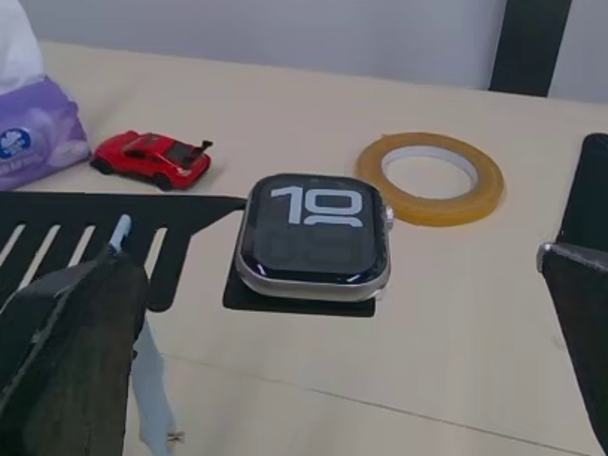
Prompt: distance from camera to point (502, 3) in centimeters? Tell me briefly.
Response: Depth: 67.6 centimetres.

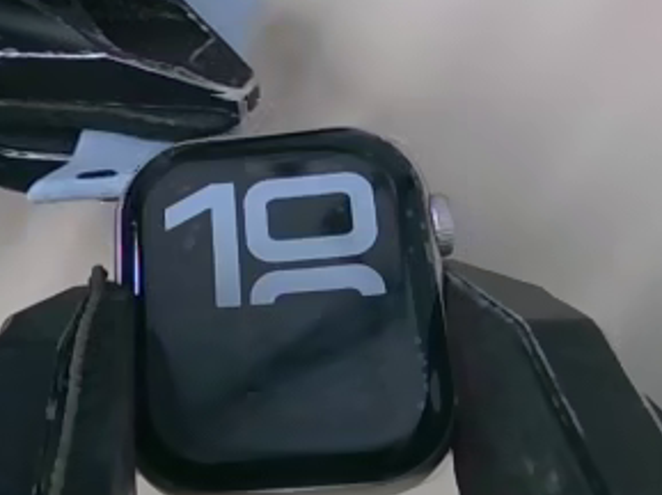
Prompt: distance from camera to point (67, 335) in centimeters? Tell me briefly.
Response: Depth: 8.0 centimetres.

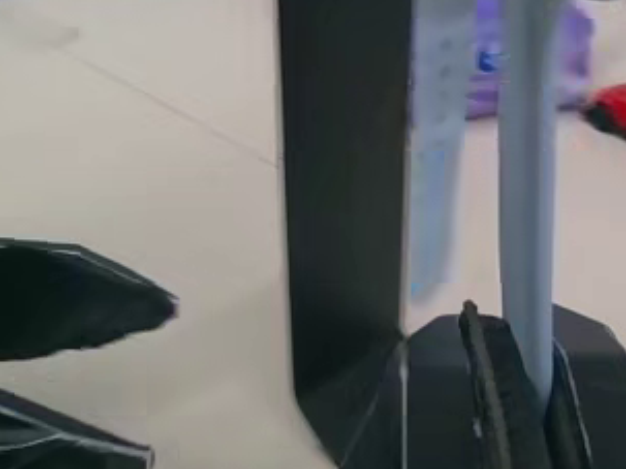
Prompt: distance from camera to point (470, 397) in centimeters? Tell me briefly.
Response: Depth: 6.9 centimetres.

